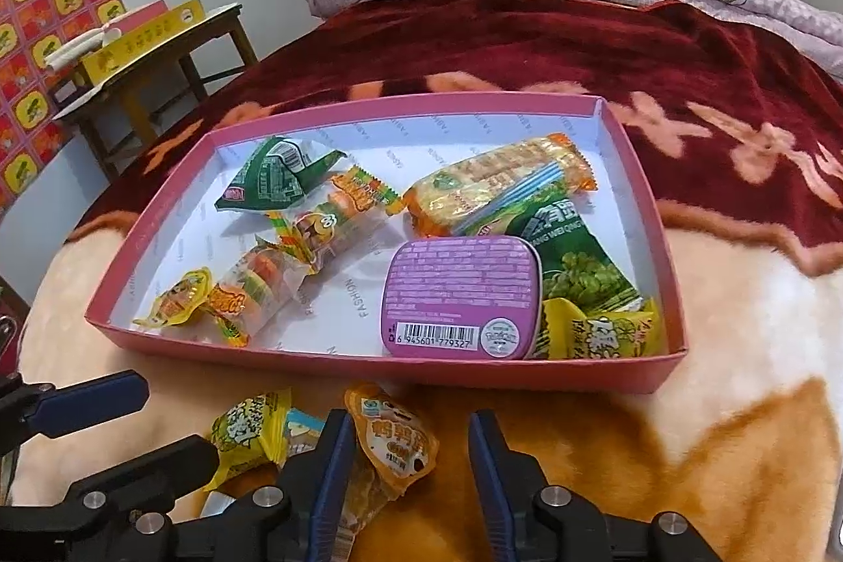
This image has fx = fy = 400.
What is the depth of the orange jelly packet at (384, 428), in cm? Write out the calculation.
Real size: about 3.7 cm
Edge pixels: (353, 387), (422, 477)
Size in the image = sqrt((422 - 353)^2 + (477 - 387)^2) = 113 px
Depth = focal length * real size / size in the image = 400 * 3.7 / 113 = 13.1 cm
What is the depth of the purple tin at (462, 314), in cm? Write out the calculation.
Real size: about 4.4 cm
Edge pixels: (462, 237), (462, 360)
Size in the image = 360 - 237 = 123 px
Depth = focal length * real size / size in the image = 400 * 4.4 / 123 = 14.3 cm
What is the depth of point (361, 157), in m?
0.24
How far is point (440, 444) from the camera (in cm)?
13.8
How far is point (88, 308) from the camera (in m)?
0.17
